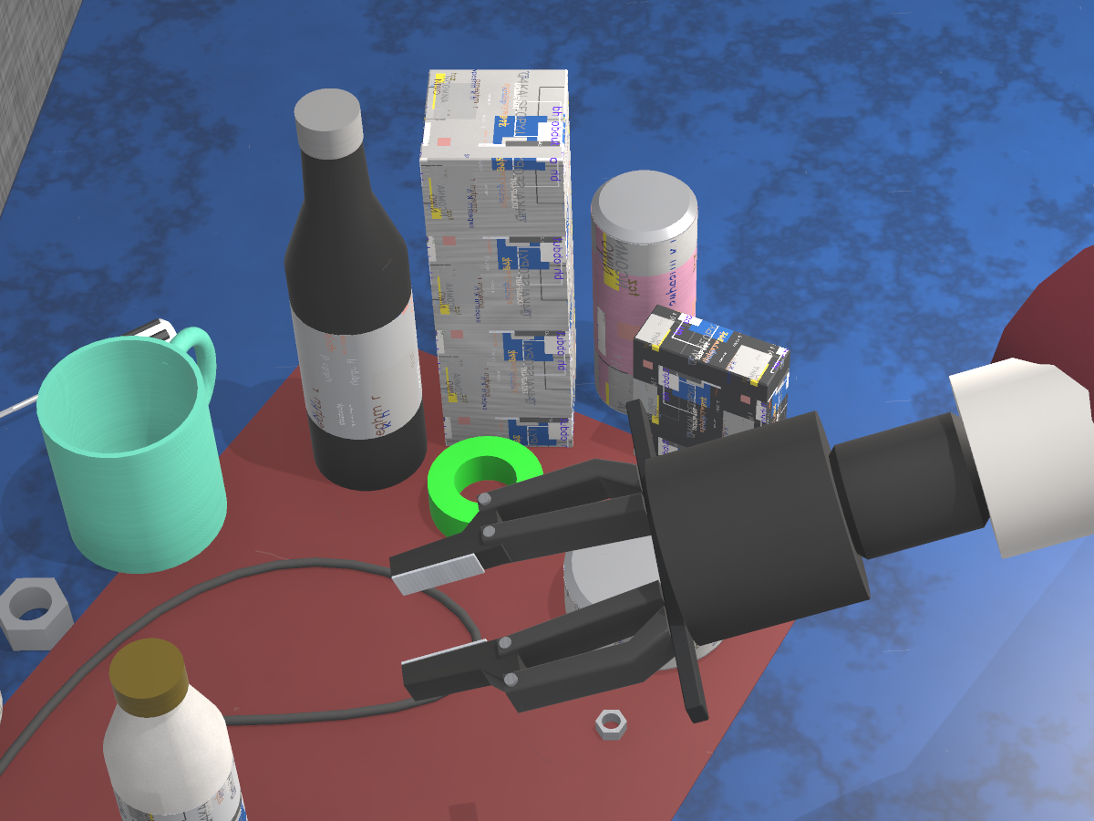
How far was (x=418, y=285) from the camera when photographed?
1.335m

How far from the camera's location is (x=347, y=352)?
115.6 centimetres

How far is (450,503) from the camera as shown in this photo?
1.200 meters

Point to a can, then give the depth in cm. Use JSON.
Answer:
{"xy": [637, 268], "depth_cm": 117.7}

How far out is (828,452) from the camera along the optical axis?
2.776 ft

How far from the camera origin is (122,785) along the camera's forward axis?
0.980 metres

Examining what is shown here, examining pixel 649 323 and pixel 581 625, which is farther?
pixel 649 323

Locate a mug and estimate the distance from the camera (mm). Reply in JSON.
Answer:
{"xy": [151, 483], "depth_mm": 1154}

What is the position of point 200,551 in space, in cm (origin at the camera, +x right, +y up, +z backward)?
(-17.6, -7.1, -120.7)

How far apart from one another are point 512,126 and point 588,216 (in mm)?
256

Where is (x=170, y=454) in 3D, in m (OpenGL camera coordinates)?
(-0.181, -0.021, -1.148)

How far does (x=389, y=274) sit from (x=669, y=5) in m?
0.437

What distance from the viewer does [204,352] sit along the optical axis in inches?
48.33

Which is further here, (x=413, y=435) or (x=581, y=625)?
(x=413, y=435)

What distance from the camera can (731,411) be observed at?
1.180 metres

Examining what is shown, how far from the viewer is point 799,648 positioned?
115.7 cm

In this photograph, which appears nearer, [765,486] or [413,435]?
[765,486]

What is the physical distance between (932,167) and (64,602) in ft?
1.847

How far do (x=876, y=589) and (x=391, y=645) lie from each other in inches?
9.49
